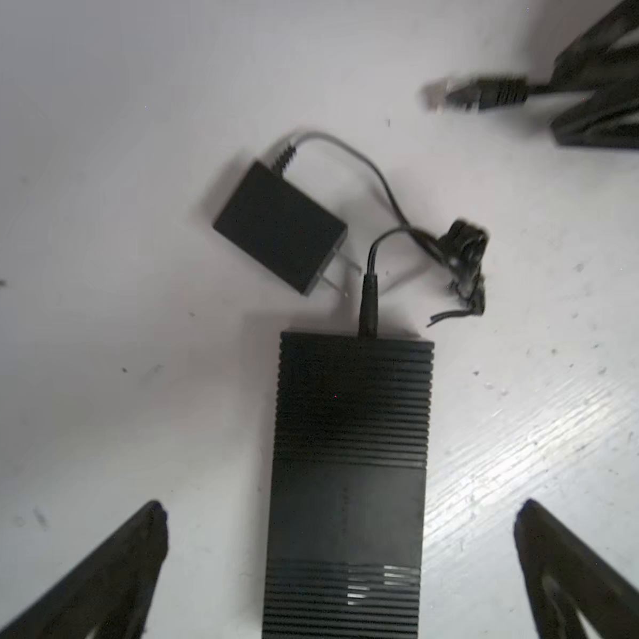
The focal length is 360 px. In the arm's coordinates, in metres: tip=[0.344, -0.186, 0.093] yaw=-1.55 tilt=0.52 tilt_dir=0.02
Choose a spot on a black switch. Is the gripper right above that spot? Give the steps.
Black switch: at (347, 442)
Spot straight below the gripper: (335, 450)
Offset right in the image ≈ 0.005 m
Offset up in the image ≈ 0.003 m
Image right, in the arm's axes = (cos(yaw), sin(yaw)) = (cos(-1.55), sin(-1.55)) = (0.021, -1.000)
Image up, in the arm's axes = (-sin(yaw), cos(yaw)) = (1.000, 0.021)
Move = offset right · image right + offset up · image up = 0.005 · (0.021, -1.000) + 0.003 · (1.000, 0.021) = (0.003, -0.005) m
New position = tip + move = (0.344, -0.186) + (0.003, -0.005) = (0.347, -0.191) m
Distance to move = √(0.003² + (-0.005)²) = 0.006 m
Lined up (within 0.02 m)? 0.006 < 0.02, so yes
